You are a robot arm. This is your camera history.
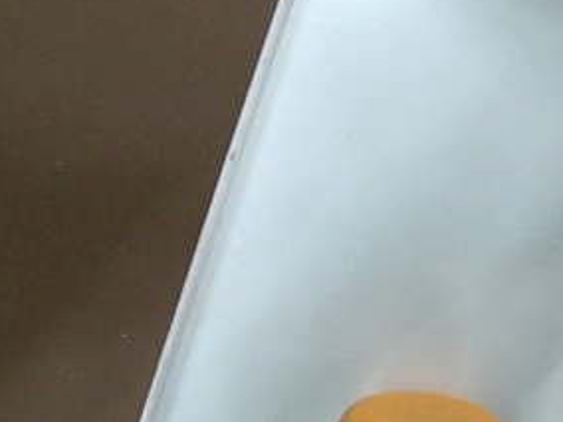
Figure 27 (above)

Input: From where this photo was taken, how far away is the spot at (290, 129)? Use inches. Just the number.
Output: 7.4
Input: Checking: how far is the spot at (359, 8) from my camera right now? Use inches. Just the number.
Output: 7.3
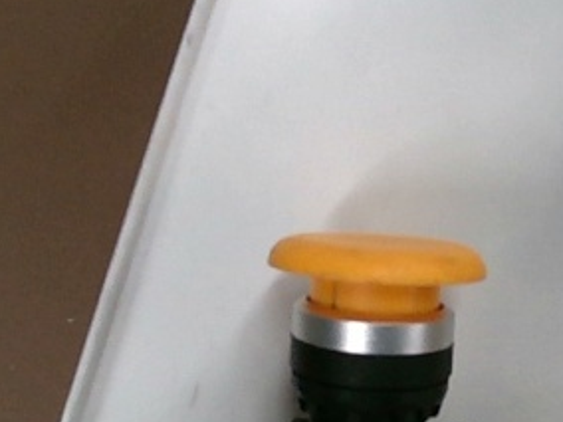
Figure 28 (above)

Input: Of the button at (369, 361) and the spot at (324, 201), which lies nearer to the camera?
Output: button at (369, 361)
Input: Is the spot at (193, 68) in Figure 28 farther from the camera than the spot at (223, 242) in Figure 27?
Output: No.
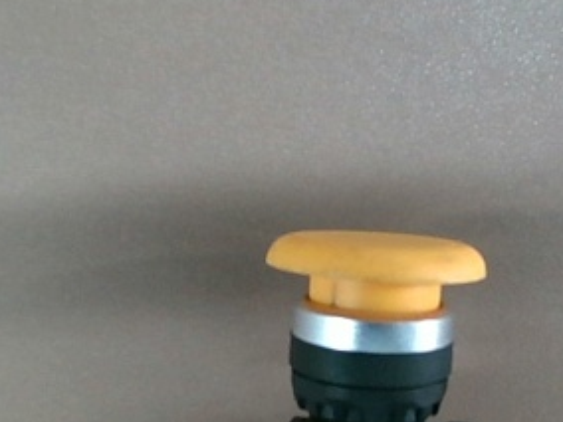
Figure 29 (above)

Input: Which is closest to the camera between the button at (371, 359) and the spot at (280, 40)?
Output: button at (371, 359)
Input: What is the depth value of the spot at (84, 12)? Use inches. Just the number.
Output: 7.1
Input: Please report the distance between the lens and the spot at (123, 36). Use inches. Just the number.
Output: 7.0
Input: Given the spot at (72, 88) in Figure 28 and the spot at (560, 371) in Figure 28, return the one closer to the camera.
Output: spot at (560, 371) in Figure 28
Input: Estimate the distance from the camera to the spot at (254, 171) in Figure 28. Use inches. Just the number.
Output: 6.2
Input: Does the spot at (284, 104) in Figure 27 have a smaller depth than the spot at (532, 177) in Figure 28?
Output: No.
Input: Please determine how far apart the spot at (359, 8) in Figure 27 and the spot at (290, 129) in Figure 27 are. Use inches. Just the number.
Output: 1.3
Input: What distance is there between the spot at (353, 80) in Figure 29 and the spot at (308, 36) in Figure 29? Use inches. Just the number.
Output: 0.5
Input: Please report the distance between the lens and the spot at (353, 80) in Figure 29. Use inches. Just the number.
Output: 6.7
